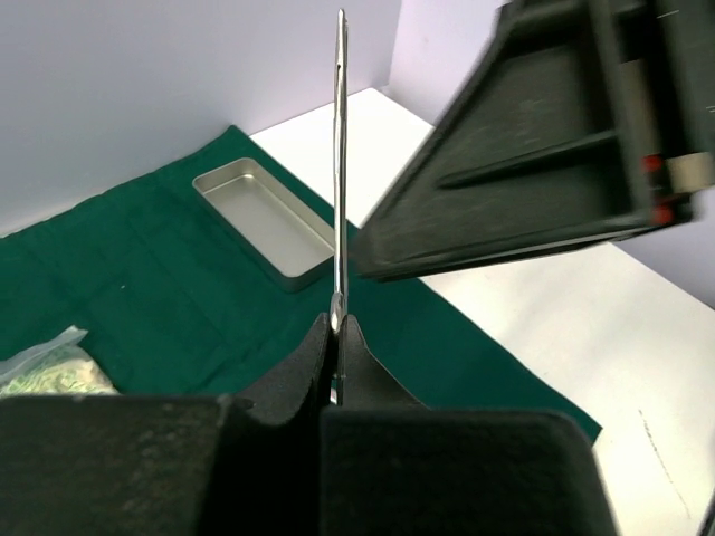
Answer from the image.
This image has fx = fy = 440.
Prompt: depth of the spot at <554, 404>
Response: 438 mm

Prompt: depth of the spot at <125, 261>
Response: 485 mm

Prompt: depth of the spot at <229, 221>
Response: 513 mm

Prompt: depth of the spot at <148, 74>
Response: 492 mm

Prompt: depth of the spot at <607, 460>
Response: 414 mm

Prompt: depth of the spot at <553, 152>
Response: 112 mm

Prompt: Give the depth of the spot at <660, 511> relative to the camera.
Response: 391 mm

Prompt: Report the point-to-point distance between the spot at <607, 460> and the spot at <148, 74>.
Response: 630 mm

